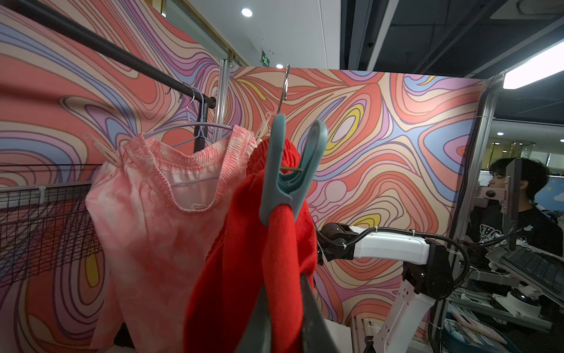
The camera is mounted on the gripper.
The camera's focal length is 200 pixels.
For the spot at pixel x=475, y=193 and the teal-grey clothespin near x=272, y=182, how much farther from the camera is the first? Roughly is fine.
about 23 inches
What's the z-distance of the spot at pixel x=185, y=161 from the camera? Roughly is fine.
about 16 inches
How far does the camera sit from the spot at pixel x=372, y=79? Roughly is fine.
about 29 inches
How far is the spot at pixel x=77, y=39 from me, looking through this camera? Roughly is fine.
about 9 inches
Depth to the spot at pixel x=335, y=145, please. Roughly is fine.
about 31 inches
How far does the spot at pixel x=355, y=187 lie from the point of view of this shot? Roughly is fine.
about 31 inches
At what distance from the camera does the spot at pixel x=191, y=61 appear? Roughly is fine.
about 30 inches
